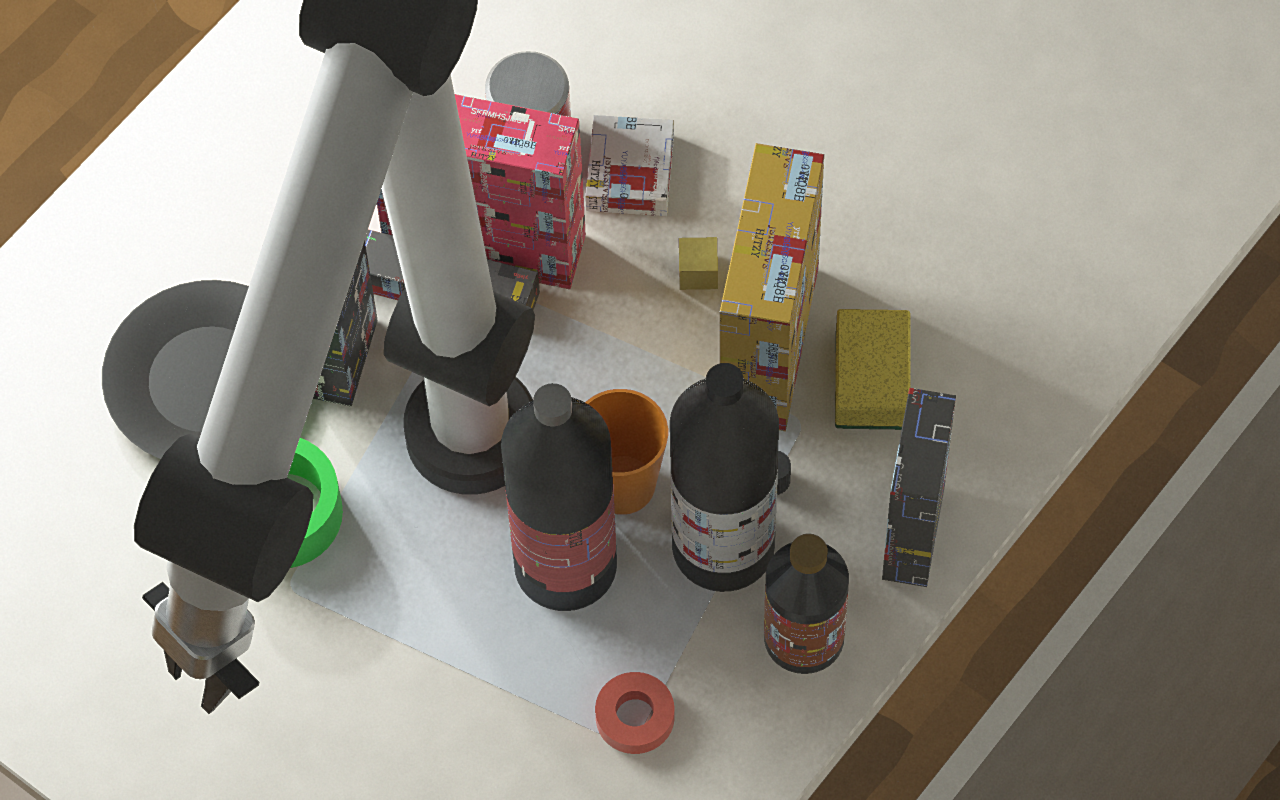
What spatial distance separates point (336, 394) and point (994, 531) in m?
0.580

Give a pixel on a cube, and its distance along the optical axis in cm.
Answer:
[698, 263], 341.8 cm

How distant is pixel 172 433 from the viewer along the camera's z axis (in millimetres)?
3380

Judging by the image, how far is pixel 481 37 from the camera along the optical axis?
3566mm

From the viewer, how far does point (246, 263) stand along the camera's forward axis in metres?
3.464

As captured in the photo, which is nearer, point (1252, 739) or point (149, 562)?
point (149, 562)

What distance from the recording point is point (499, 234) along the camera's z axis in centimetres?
338.5

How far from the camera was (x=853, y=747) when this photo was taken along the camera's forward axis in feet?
13.713

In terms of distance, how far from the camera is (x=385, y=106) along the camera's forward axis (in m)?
2.687

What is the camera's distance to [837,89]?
3535 mm

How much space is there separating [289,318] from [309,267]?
0.124 feet

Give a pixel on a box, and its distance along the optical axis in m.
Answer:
(773, 271), 3.221 m

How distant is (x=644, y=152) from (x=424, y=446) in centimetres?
34.9

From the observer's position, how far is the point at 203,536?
8.851 ft

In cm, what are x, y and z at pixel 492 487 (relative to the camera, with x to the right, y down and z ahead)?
(-12.7, 7.5, 334.8)

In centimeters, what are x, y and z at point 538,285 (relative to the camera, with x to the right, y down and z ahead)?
(-8.9, -10.1, 342.9)

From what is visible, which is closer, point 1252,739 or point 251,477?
point 251,477

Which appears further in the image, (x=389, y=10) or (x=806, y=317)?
(x=806, y=317)

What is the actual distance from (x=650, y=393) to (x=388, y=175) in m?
0.573
